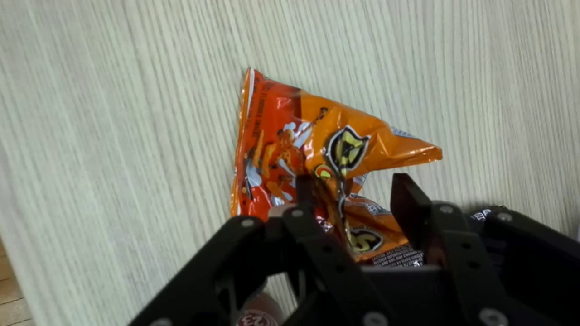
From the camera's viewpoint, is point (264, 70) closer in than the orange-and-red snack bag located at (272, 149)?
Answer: No
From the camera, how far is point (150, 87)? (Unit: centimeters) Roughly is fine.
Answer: 20cm or so.
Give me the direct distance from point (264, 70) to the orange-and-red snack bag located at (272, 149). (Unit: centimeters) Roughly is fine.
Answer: I get 6cm.
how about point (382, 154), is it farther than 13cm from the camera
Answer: Yes
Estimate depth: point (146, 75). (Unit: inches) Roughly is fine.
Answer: 8in, roughly.
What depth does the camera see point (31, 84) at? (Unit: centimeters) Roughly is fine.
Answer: I'd say 19cm.
